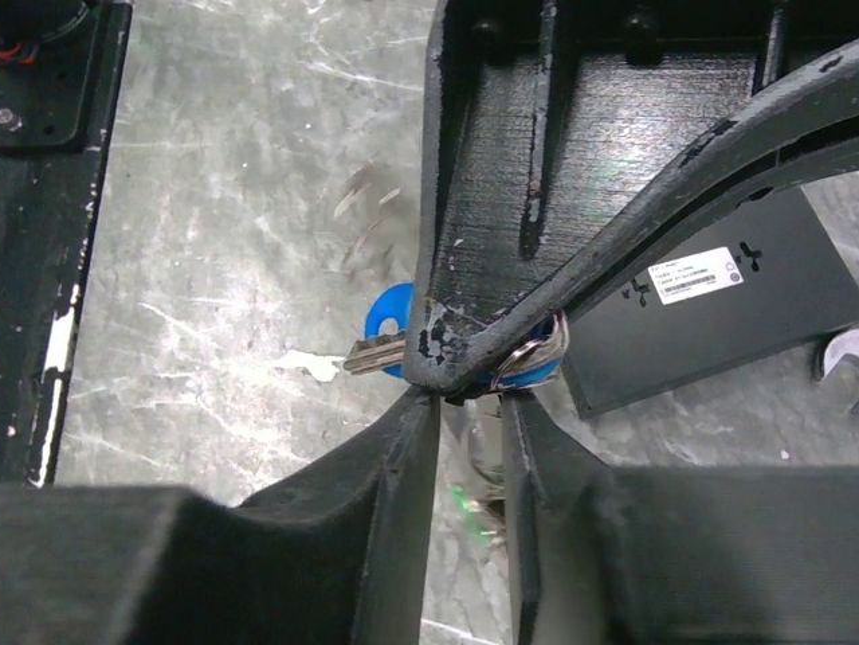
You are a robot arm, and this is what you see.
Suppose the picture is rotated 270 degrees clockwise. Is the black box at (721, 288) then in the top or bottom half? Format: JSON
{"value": "top"}
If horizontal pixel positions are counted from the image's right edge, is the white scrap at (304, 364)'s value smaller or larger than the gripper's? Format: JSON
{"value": "larger"}
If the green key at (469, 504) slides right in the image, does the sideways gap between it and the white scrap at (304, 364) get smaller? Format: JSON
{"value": "no"}
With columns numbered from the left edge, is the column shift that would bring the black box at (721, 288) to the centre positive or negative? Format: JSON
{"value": "negative"}
